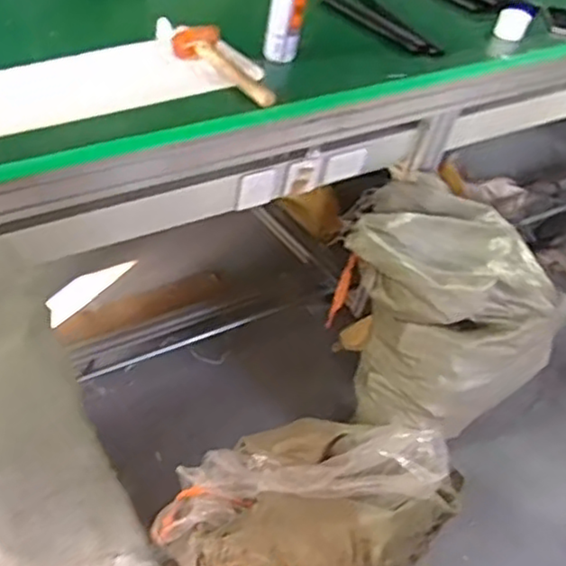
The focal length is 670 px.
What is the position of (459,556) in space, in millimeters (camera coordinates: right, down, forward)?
(415, 654, 1599)

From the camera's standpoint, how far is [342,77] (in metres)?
1.59

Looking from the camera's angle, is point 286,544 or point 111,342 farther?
point 111,342

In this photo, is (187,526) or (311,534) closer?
(311,534)

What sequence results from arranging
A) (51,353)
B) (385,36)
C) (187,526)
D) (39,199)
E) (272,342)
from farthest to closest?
(272,342), (385,36), (39,199), (187,526), (51,353)

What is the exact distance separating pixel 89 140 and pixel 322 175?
0.54 meters

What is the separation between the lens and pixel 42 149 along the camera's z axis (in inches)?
47.46

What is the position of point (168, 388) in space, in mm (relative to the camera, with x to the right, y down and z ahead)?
(-305, 281, 1724)

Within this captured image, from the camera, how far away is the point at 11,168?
1122mm

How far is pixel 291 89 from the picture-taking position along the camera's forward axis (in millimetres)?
1550

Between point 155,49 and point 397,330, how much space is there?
838 millimetres

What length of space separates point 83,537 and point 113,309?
60.58 inches

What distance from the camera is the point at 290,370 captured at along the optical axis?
1925mm

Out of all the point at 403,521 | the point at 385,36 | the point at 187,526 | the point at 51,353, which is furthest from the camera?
the point at 385,36

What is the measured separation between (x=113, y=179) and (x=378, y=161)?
26.90 inches

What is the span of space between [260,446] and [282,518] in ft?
0.74

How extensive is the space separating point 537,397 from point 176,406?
3.475ft

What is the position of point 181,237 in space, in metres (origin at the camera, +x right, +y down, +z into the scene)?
(-0.322, -0.139, 2.097)

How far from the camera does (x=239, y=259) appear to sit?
2.13m

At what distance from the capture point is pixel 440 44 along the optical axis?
1.73 m

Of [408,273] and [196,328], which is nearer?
[408,273]

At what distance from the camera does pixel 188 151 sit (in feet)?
4.36

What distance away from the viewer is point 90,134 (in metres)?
1.25
